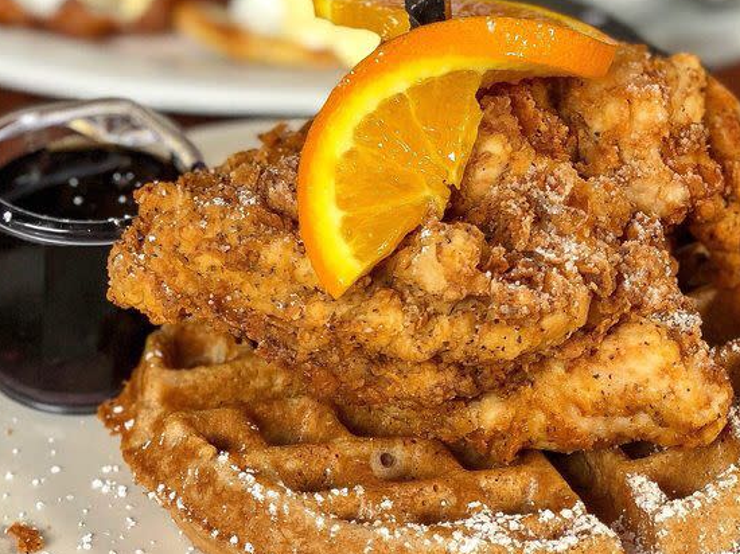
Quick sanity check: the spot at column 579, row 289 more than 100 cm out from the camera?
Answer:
nope
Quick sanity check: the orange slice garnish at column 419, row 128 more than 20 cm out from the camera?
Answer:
yep
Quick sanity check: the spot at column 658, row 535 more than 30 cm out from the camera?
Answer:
yep
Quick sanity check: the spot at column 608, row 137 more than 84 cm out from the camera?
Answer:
nope
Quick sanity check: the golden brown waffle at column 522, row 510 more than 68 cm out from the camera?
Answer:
nope
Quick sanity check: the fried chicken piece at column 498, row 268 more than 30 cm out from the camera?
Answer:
yep
